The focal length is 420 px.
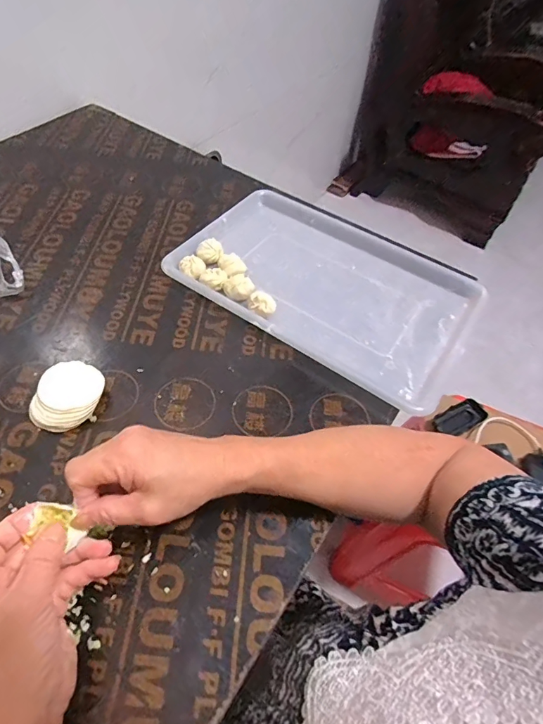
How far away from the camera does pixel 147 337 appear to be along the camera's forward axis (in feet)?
1.58

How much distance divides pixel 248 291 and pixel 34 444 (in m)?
0.28

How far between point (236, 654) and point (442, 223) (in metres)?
1.82

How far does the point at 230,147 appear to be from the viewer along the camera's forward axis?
197.6cm

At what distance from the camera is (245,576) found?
34.9 centimetres

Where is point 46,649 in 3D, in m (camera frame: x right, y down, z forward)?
(-0.138, 0.175, 0.254)

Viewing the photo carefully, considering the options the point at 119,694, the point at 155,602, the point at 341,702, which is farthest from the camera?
the point at 155,602

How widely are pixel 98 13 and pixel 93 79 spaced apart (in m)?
0.27

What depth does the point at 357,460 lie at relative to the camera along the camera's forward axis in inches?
13.68

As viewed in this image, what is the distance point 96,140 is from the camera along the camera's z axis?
2.334 ft

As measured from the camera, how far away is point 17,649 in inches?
9.69

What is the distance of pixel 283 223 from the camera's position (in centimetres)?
61.8

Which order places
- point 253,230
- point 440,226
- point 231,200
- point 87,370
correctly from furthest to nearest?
point 440,226 > point 231,200 > point 253,230 > point 87,370

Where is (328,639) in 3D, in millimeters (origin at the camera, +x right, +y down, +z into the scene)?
(39, 193, 298)

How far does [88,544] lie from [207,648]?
0.12 m

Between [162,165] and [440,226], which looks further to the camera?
[440,226]

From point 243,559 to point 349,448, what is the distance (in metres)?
0.13

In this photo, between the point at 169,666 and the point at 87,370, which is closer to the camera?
the point at 169,666

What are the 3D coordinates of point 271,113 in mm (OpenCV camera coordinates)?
(-2, -1069, 1772)

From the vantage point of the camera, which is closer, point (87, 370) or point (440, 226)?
point (87, 370)

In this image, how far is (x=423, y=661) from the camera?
0.24 m

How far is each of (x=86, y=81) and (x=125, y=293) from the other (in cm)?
190.9

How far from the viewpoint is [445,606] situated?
273 mm
